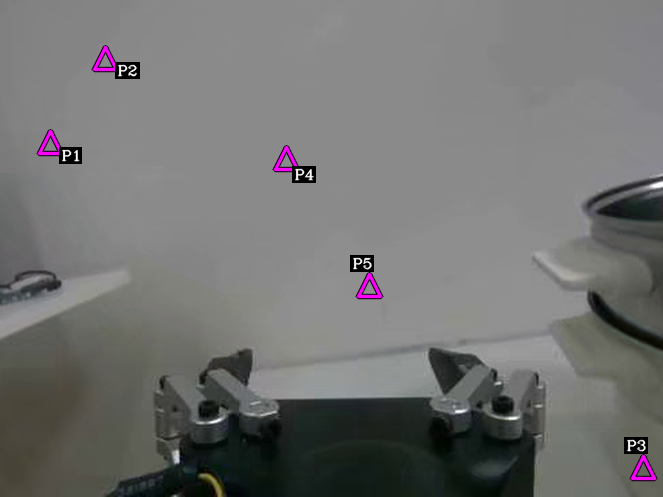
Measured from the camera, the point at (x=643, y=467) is thirty centimetres away.
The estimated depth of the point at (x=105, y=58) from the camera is sixty-six centimetres.
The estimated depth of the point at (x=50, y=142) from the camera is seventy centimetres.
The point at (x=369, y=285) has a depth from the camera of sixty-six centimetres.
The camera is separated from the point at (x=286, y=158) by sixty-four centimetres.
